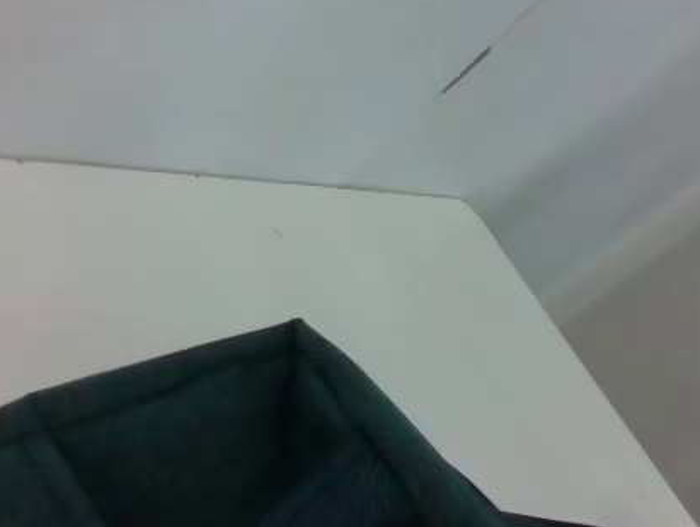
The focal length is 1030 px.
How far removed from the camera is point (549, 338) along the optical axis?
2.819 feet

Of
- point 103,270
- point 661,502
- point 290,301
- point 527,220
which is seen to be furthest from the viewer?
point 527,220

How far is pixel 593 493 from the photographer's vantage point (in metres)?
0.729

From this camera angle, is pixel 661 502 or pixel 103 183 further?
pixel 661 502

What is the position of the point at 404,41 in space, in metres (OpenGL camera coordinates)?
(0.031, 0.126, -0.591)

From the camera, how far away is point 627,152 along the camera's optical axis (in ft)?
3.336

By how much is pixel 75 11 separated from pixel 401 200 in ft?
1.371

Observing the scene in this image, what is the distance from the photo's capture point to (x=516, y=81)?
727mm

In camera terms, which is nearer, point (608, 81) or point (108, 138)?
point (108, 138)

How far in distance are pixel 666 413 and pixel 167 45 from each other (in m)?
1.196

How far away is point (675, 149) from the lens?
109.4 centimetres

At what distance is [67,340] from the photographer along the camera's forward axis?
0.441 m

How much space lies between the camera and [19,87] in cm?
44.8

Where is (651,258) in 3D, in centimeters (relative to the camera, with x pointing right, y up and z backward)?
(42.5, 0.7, -147.5)

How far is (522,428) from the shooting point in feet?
2.337

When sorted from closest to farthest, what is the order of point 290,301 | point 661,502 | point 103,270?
point 103,270
point 290,301
point 661,502

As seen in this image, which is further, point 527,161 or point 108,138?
point 527,161

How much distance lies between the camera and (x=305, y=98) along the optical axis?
0.588 m

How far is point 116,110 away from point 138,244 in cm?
6.8

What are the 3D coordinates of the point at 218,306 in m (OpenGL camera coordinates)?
(-0.068, -0.022, -0.539)

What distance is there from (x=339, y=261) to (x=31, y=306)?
0.870 ft

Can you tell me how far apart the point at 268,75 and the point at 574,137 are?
42.7cm

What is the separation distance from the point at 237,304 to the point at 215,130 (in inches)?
3.82
